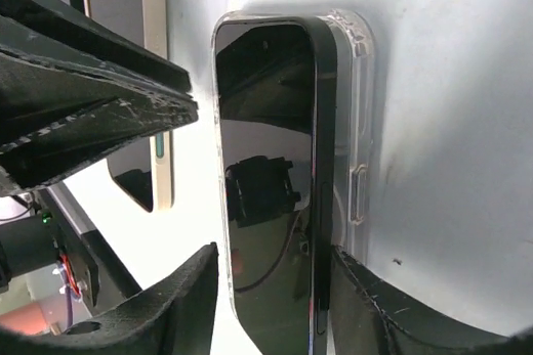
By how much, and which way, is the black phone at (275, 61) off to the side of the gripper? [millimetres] Right: 1 mm.
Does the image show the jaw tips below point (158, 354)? No.
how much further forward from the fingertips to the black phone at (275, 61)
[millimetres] 38 mm.
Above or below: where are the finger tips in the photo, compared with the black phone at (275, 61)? Below.
